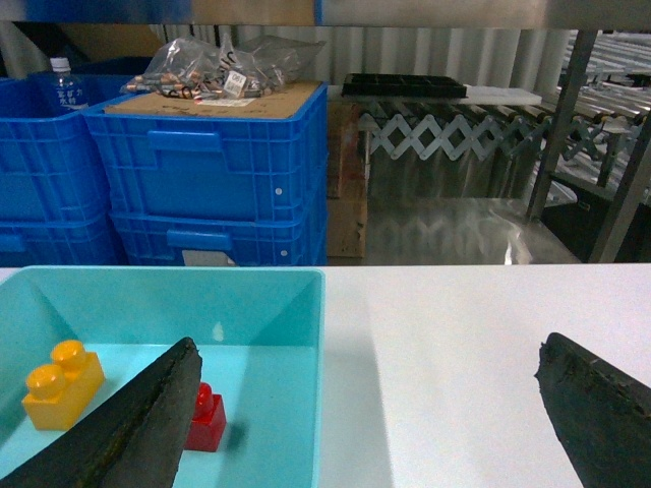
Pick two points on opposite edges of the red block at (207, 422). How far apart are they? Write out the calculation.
Real size ≈ 4.8 cm
Edges: (201, 450), (215, 394)
Size in the image = √((215 − 201)² + (450 − 394)²) = 58 px
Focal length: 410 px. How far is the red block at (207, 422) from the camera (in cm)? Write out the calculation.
Distance = focal length × real size / size in the image = 410 × 4.8 / 58 = 33.9 cm
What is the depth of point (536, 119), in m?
1.487
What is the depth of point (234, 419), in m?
0.375
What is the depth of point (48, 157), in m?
0.576
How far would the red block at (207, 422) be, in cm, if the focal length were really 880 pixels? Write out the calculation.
Distance = focal length × real size / size in the image = 880 × 4.8 / 58 = 72.8 cm
